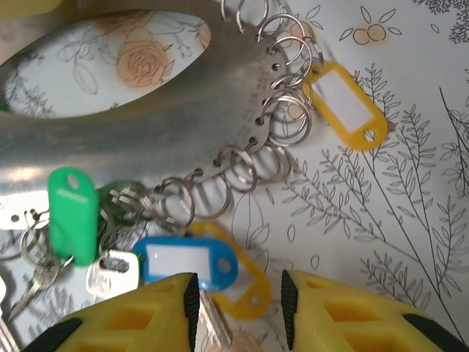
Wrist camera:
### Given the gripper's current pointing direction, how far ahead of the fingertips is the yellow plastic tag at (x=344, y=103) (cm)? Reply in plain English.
For the fingertips to be even with the yellow plastic tag at (x=344, y=103), the arm must advance 6.8 centimetres.

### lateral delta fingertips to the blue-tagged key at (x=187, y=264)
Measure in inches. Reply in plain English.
The side-to-side move that centers the gripper on the blue-tagged key at (x=187, y=264) is 0.8 inches left.

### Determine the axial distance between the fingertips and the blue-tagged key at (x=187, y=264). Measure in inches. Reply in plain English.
The approach-axis offset between the TCP and the blue-tagged key at (x=187, y=264) is 0.9 inches.

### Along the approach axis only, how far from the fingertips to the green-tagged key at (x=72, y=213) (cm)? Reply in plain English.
The gripper's remaining advance to be level with the green-tagged key at (x=72, y=213) is 2.9 centimetres.

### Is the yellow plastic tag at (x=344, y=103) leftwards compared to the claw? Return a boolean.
false

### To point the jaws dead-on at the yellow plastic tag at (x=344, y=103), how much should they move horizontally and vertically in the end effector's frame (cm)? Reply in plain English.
Aligning the claw with the yellow plastic tag at (x=344, y=103) in the gripper's frame takes 5.1 centimetres right and 4.6 centimetres up.

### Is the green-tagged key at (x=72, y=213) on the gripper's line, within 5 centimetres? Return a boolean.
false

